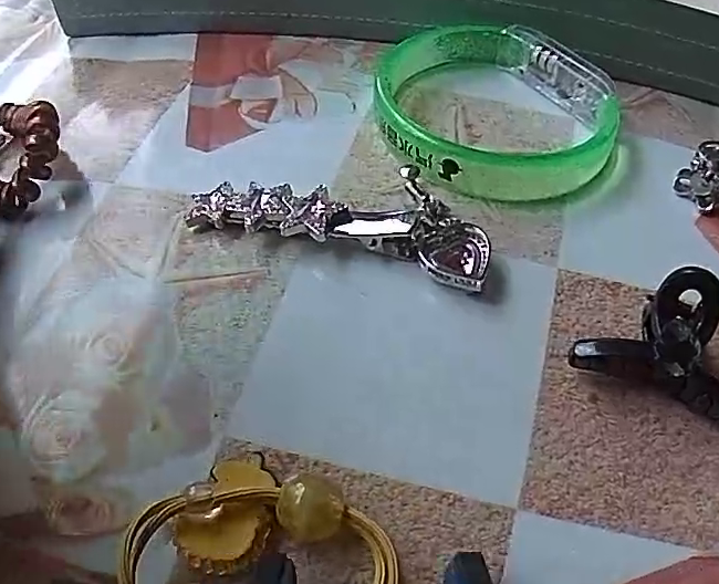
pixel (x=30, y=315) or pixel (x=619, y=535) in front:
pixel (x=619, y=535)
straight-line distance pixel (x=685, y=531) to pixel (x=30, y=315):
16.5 cm
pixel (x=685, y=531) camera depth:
12.5 cm
